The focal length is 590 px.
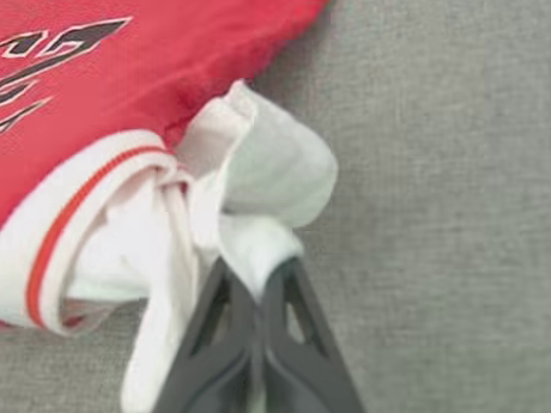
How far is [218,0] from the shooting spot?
0.842 ft

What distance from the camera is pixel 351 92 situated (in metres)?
0.212

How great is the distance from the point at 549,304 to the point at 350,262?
0.054 metres

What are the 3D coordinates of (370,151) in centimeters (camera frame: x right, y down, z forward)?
(3.1, -1.8, 19.5)

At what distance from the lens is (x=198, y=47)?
0.224 metres

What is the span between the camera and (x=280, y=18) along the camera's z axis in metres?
0.230

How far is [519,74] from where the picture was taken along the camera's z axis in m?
0.194

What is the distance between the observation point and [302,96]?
217mm

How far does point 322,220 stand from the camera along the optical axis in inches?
7.32

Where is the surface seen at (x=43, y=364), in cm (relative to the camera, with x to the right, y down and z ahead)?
(-7.7, 5.3, 19.0)

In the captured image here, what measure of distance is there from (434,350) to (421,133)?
0.072 m

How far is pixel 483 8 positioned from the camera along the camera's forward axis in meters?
0.215

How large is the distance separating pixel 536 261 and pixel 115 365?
0.421ft

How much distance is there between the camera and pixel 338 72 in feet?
0.719

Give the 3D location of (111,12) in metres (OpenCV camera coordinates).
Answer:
(-0.078, -0.093, 0.280)
